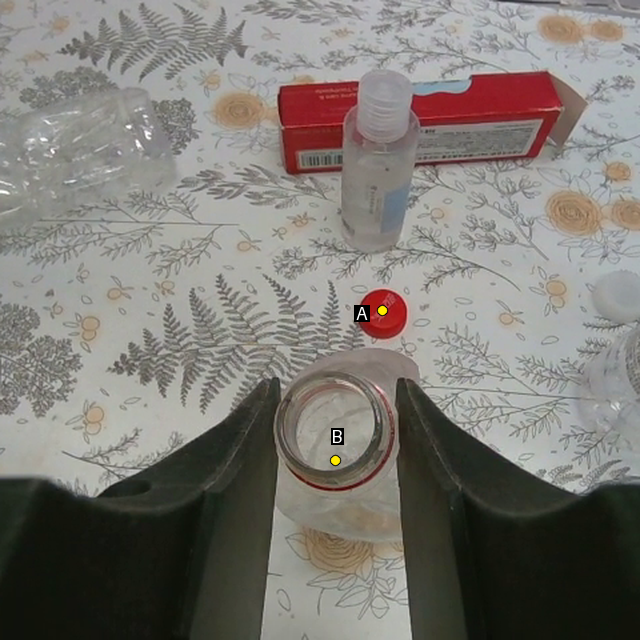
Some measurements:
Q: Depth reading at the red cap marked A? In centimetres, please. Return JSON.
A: {"estimate_cm": 31.7}
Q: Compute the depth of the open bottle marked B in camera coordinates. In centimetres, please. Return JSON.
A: {"estimate_cm": 12.8}
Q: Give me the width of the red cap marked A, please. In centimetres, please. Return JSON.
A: {"estimate_cm": 3.0}
